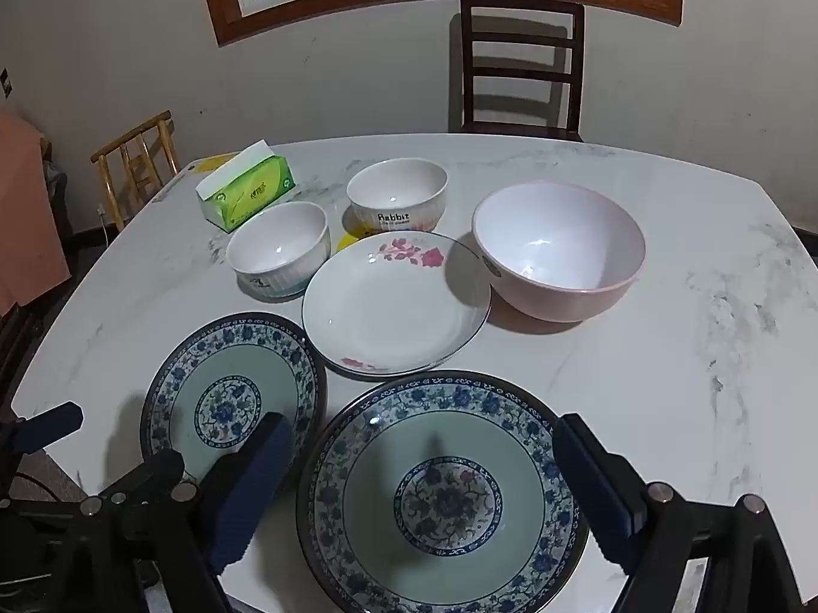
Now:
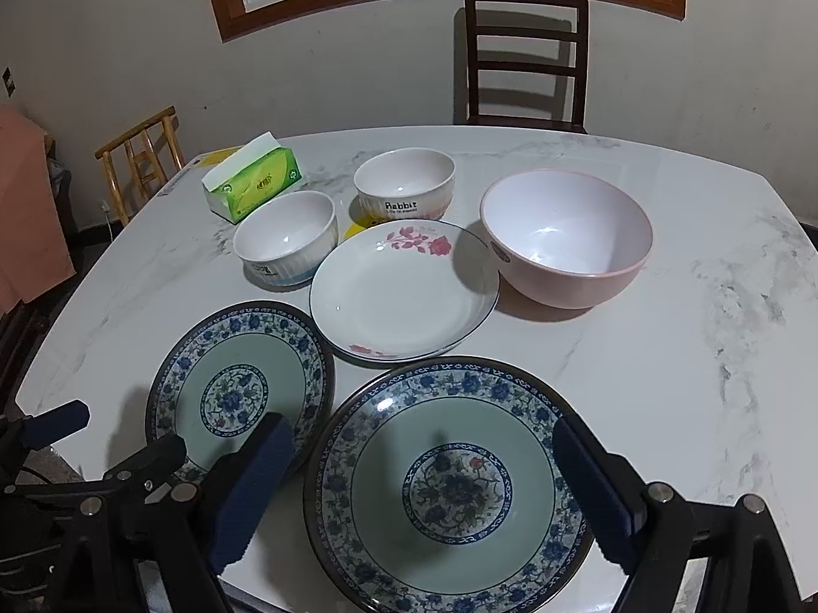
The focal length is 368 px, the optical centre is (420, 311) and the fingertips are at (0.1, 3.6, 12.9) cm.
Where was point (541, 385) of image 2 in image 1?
[531, 400]
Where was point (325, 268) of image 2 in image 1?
[317, 280]
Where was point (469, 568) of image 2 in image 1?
[460, 579]
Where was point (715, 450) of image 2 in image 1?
[706, 462]
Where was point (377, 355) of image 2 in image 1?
[369, 368]
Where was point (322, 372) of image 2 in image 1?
[314, 385]
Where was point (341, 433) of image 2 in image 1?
[333, 446]
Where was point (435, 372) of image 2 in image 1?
[426, 385]
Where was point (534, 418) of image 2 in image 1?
[524, 432]
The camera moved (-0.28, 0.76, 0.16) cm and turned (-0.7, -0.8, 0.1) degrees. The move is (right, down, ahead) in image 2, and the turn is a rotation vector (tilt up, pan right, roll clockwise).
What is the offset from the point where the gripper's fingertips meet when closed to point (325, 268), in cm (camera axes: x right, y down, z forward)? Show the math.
Same point in image 1: (317, 280)
Lens distortion: small
With the camera's turn undone = (317, 280) rotated by (0.7, 0.8, -0.1) degrees = (322, 276)
Disparity in y = 276 − 268 = 8 px, too small to triangulate
Depth by eye ≈ 34.7 cm
Right of the camera ≈ -9.2 cm
Down from the camera ≈ -4.2 cm
Offset = (right, down, depth) − fingertips = (-9.2, -4.2, 34.7) − (0.1, 3.6, 12.9) = (-9.3, -7.8, 21.8) cm
Between the fingers? no
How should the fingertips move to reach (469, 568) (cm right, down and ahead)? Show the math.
Same point in image 1: (460, 579)
Lens distortion: too large to triangulate
Depth by eye ≈ 19.0 cm
Right of the camera ≈ 3.1 cm
Down from the camera ≈ 16.2 cm
Offset = (right, down, depth) − fingertips = (3.1, 16.2, 19.0) − (0.1, 3.6, 12.9) = (3.0, 12.6, 6.1) cm
Between the fingers? no
